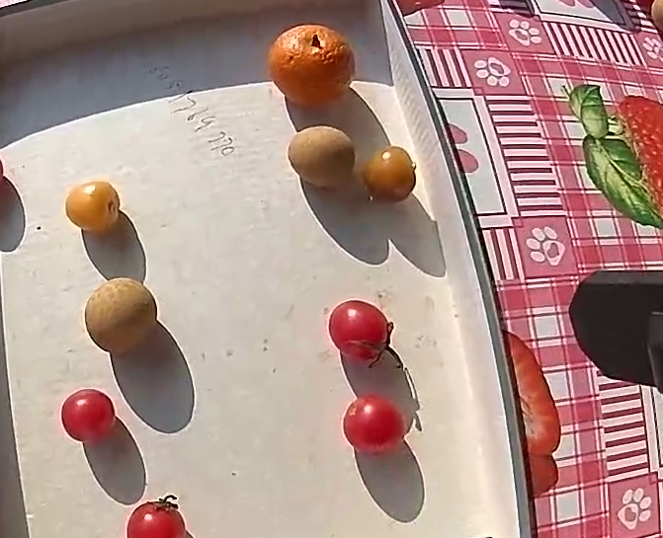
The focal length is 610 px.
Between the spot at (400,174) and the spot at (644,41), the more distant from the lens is the spot at (644,41).
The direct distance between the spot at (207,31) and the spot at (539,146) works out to 16.9 centimetres.
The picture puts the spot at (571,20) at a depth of 32.1 centimetres.
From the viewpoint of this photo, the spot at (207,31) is 27.8 centimetres away.
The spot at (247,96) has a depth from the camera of 26.9 centimetres.
